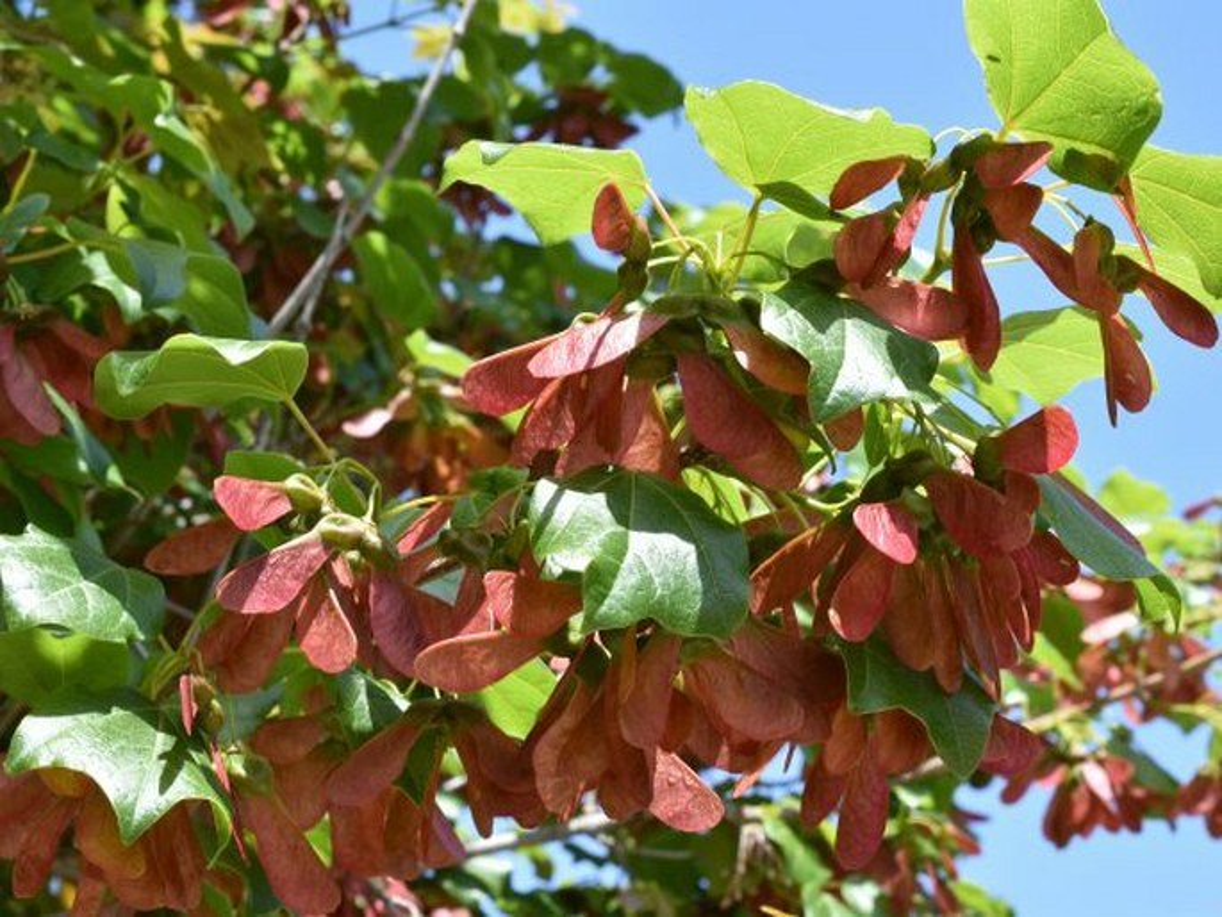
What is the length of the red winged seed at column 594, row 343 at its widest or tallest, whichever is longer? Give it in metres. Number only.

0.026

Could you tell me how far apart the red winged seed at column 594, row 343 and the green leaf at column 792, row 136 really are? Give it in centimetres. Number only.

6.1

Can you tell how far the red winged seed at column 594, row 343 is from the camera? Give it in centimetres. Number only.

54.1

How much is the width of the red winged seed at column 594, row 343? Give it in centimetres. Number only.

0.8

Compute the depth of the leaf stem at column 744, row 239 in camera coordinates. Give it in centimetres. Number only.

58.1

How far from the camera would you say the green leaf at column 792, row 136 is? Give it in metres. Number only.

0.570

